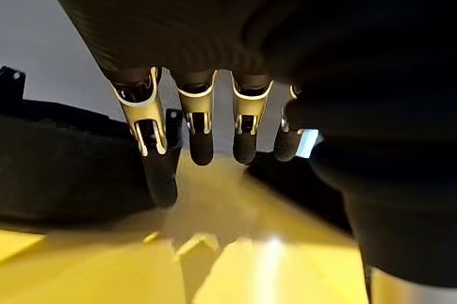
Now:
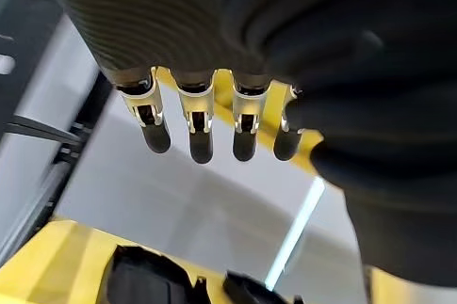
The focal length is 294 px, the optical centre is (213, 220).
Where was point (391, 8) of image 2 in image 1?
on the gripper
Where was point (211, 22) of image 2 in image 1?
on the gripper
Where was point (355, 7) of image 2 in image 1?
on the gripper
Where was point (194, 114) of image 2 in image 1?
on the gripper
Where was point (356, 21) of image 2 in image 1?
on the gripper
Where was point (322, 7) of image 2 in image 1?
on the gripper
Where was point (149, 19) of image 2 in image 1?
on the gripper
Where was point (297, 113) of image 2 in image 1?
on the gripper
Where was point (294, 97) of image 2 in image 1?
on the gripper
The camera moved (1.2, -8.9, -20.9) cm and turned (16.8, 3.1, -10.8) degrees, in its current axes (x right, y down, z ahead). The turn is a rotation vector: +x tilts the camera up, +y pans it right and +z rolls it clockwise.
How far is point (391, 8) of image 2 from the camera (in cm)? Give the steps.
In image 1: it moves with the camera, so can't triangulate
Depth by eye ≈ 4.4 cm
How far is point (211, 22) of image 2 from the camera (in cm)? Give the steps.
In image 1: it moves with the camera, so can't triangulate
Depth by eye ≈ 7.0 cm
